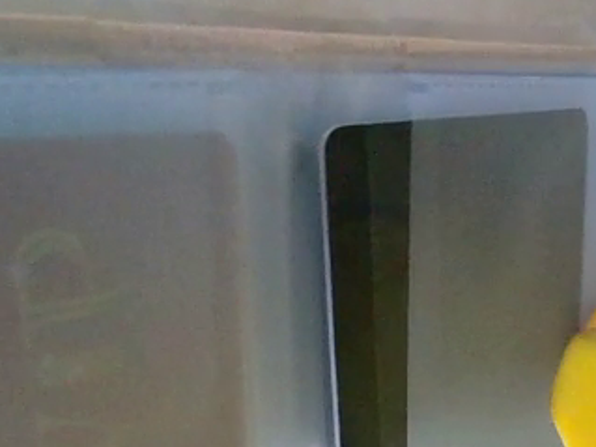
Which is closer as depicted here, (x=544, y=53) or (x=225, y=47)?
(x=225, y=47)

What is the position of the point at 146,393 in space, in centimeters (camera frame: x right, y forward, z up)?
(-1.7, 8.5, -1.9)

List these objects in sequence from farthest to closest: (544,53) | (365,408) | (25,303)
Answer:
(544,53), (365,408), (25,303)

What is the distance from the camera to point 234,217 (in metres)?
0.09

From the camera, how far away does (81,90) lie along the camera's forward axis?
0.08m

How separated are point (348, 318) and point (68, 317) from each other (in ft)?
0.12

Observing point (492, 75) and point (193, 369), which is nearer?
point (193, 369)

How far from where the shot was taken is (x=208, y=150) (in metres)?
0.09

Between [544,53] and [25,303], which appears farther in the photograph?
[544,53]

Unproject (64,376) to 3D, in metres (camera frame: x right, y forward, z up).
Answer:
(-0.024, 0.079, -0.016)

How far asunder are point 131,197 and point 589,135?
0.09 m

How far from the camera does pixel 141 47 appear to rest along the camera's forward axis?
0.286 feet

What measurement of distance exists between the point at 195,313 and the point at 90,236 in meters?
0.01

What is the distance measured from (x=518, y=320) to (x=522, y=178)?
25 mm

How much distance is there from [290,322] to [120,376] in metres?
0.02

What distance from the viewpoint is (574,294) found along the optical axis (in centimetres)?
13.4

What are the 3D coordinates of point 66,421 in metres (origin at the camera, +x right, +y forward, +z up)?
(-0.024, 0.080, -0.021)

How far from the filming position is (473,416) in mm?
120

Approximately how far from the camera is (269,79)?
9.1 centimetres

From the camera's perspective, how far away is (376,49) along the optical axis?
0.348 feet

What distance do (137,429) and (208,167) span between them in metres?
0.03

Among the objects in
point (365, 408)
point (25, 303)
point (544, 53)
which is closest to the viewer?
point (25, 303)

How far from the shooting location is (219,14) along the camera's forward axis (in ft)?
0.31
